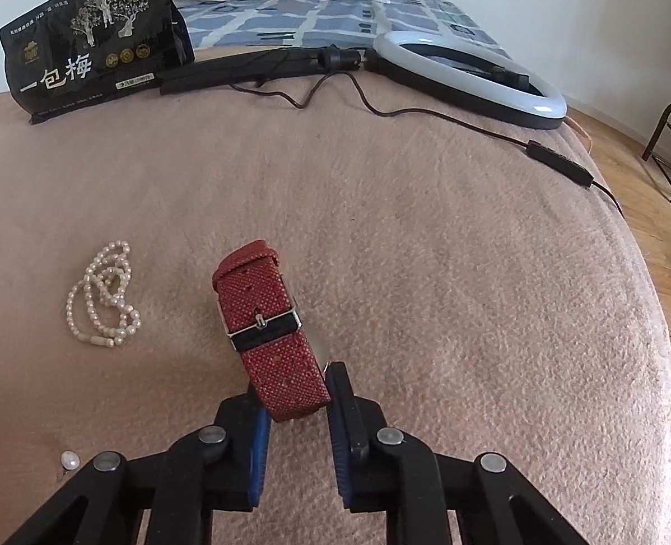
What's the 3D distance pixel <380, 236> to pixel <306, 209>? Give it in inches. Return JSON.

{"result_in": 1.7}

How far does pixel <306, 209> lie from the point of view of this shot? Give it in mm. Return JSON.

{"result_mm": 193}

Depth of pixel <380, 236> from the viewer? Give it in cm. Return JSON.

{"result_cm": 18.3}

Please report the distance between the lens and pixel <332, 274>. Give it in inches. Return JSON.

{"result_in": 6.5}

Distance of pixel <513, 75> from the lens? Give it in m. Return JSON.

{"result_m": 0.348}

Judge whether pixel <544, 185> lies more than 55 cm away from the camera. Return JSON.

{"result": false}

